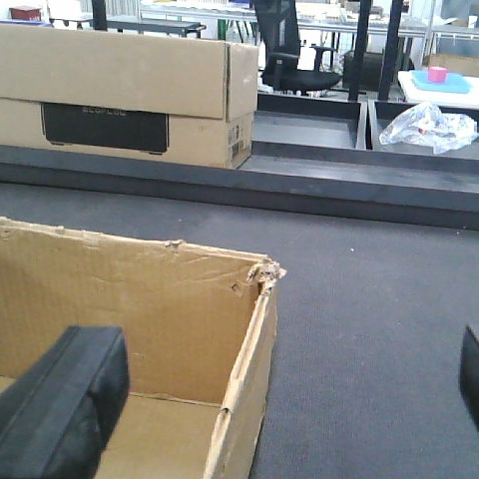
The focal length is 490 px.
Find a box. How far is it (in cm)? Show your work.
Position in the image: (158, 99)
Edges: (108, 154), (119, 35)
Span in pixels = √((119 − 108)² + (154 − 35)²) = 120 px
Actual span ≈ 21.6 cm
Distance = focal length × actual span / span in pixels = 490 × 21.6 / 120 = 88.2 cm
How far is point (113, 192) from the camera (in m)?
0.96
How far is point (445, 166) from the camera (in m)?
1.18
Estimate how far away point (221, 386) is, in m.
0.49
